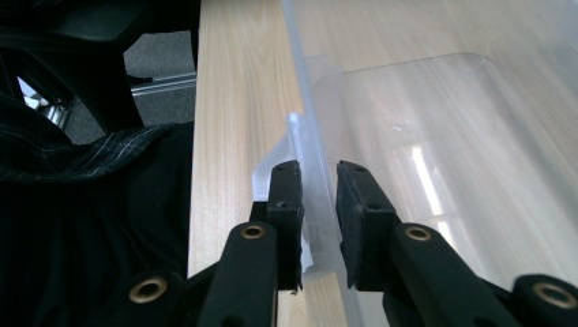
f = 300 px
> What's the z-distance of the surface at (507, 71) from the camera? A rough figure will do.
10 in
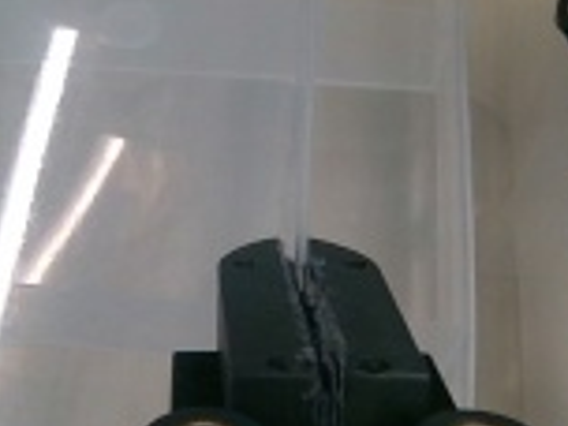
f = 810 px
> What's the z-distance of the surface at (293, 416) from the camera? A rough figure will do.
3 in
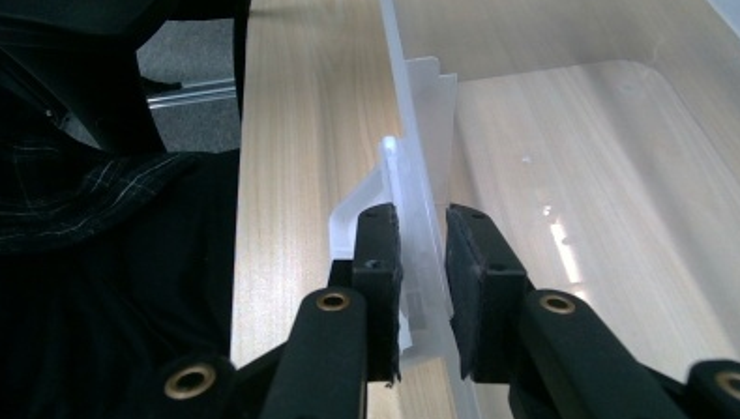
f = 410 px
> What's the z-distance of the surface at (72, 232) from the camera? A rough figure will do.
11 in
